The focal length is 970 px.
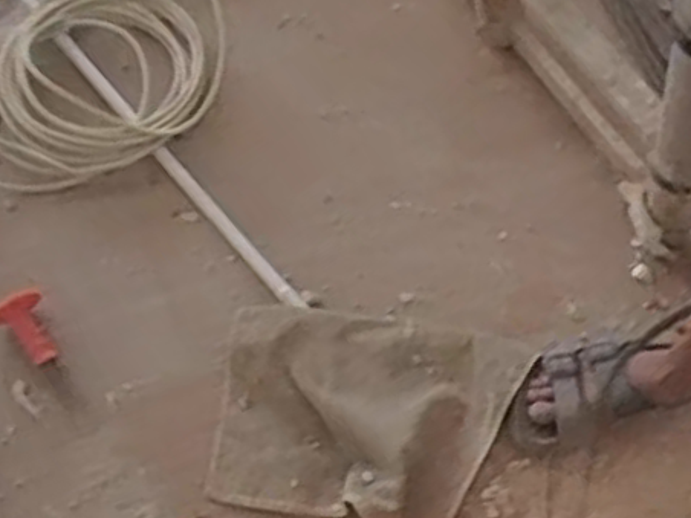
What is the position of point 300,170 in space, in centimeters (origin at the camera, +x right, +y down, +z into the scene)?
(-6.3, -12.3, 135.8)

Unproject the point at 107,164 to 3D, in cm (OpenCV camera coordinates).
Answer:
(-33.1, -13.2, 135.6)

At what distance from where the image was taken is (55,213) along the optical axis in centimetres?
133.1

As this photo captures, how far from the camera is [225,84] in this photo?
54.09 inches

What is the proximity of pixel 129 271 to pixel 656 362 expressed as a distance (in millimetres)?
687

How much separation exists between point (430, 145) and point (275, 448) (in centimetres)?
49.3

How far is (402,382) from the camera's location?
121.6 cm

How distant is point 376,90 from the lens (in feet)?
4.725

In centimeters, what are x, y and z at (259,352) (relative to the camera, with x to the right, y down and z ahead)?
(-11.0, 11.9, 123.5)

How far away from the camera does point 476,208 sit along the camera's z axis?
1344 mm

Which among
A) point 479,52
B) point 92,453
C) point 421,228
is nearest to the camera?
point 92,453

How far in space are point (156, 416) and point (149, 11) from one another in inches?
24.83

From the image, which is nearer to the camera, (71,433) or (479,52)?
(71,433)

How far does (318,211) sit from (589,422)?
0.456m

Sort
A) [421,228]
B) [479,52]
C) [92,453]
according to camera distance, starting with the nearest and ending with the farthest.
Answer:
1. [92,453]
2. [421,228]
3. [479,52]

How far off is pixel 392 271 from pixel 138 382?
0.361 m

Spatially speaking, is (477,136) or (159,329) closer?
(159,329)

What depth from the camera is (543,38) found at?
1.353 m

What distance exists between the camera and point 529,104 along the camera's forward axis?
1445 millimetres

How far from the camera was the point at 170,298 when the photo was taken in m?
1.277

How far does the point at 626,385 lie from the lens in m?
1.202

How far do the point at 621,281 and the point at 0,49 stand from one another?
941mm
